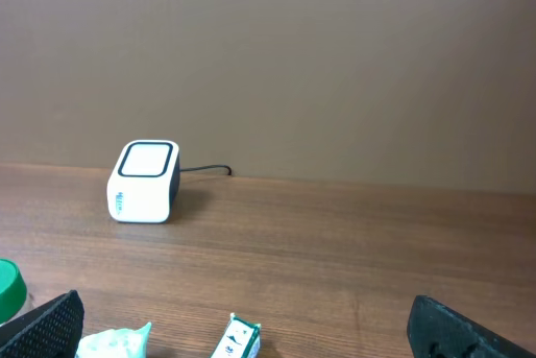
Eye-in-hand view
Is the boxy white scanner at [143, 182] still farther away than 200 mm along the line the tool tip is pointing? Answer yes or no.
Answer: Yes.
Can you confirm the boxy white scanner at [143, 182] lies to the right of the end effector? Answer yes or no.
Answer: No.
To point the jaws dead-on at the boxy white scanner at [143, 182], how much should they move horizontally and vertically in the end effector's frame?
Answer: 148 mm to the left / 122 mm down.
